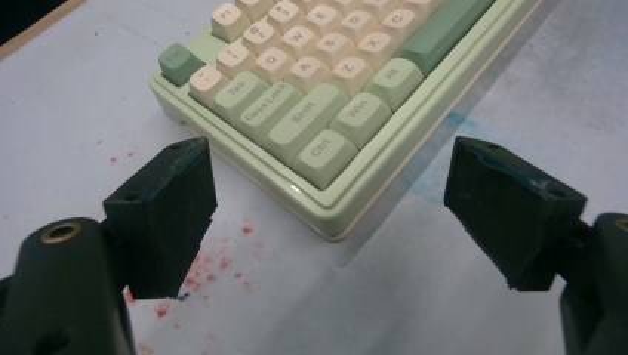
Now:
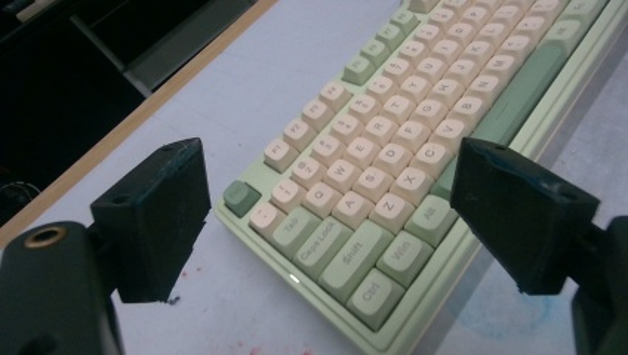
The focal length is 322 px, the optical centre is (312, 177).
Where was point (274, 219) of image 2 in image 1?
[218, 83]
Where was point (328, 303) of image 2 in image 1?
[272, 165]
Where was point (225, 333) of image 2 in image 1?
hidden
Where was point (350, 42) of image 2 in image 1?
out of view
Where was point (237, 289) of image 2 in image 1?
hidden
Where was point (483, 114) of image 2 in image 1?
out of view
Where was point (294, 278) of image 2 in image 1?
[235, 144]
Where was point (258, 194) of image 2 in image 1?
[202, 63]
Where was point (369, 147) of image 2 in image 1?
[332, 14]
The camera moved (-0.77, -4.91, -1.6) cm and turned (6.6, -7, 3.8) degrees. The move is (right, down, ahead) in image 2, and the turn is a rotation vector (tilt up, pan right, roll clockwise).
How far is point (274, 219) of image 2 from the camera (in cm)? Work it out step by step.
In image 1: (218, 83)
Lens distortion: small
Corrected for the turn = (218, 83) rotated by (-6.6, 7, -3.8) degrees = (257, 129)
Shift in y = 129 − 219 = -90 px
Pixels from centre = 129 − 177 = -48 px
Depth = (focal length × move down − pixels from centre × move ahead) ÷ shift = (322 × (-4.91) − (-48) × (-1.6)) ÷ (-90) = (-1581.02 − 76.8) ÷ (-90) = -1657.82 ÷ (-90) = 18.4 cm
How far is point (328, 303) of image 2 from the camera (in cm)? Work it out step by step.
In image 1: (272, 165)
Lens distortion: small
Corrected for the turn = (272, 165) rotated by (-6.6, 7, -3.8) degrees = (312, 203)
Shift in y = 203 − 303 = -100 px
Pixels from centre = 203 − 177 = 26 px
Depth = (focal length × move down − pixels from centre × move ahead) ÷ shift = (322 × (-4.91) − 26 × (-1.6)) ÷ (-100) = (-1581.02 − (-41.6)) ÷ (-100) = -1539.42 ÷ (-100) = 15.4 cm
